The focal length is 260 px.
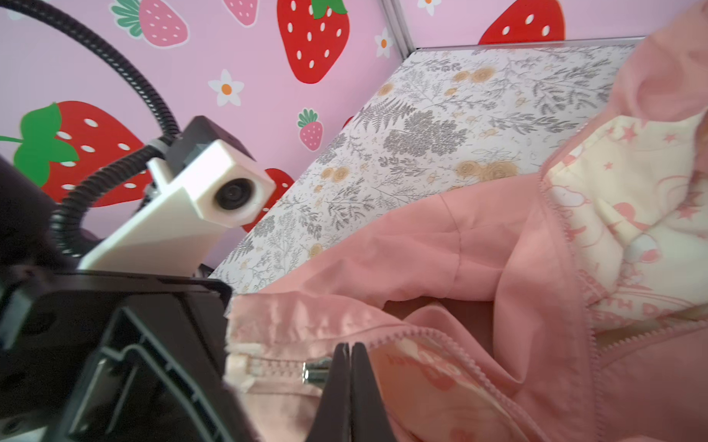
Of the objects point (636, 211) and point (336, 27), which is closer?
point (636, 211)

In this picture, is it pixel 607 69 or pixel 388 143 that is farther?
pixel 388 143

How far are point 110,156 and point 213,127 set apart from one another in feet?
1.637

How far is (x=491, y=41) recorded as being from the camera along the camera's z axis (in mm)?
505

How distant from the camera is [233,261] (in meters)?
0.545

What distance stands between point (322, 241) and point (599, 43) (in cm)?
49.5

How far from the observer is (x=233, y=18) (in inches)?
18.07

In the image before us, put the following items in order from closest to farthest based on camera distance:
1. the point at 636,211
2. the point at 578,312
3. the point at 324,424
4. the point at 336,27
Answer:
the point at 324,424 < the point at 578,312 < the point at 636,211 < the point at 336,27

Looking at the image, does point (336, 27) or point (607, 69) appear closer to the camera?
point (607, 69)

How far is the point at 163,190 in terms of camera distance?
4.06 inches

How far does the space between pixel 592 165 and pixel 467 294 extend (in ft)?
0.483

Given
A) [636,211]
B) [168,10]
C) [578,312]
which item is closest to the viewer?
[578,312]

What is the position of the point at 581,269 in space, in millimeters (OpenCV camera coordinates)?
(178, 36, 204)

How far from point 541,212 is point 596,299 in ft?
0.232

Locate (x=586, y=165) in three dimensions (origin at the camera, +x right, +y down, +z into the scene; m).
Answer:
(0.199, -0.045, 0.220)

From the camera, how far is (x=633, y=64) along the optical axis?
245mm

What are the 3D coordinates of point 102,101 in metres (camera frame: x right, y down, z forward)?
(-0.410, -0.183, 0.409)

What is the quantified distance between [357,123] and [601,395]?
1.776ft

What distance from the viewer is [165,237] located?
0.352 ft

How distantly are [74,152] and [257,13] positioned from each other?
386 mm

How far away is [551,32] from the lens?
42.5cm

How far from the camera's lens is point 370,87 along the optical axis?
2.187ft

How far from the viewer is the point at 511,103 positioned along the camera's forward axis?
384 millimetres
